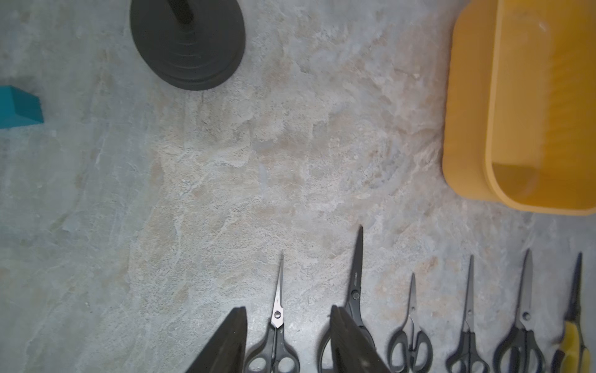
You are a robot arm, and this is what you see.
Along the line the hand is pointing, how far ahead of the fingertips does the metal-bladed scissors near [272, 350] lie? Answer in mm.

Around 69 mm to go.

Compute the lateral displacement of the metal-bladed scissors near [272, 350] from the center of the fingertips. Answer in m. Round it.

It comes to 0.02 m to the left.

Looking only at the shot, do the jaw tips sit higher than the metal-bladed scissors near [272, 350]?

Yes.

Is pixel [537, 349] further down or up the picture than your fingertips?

In the picture, pixel [537, 349] appears further down.

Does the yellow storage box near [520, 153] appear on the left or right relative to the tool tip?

Hmm, right.

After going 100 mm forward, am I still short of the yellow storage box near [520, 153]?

Yes

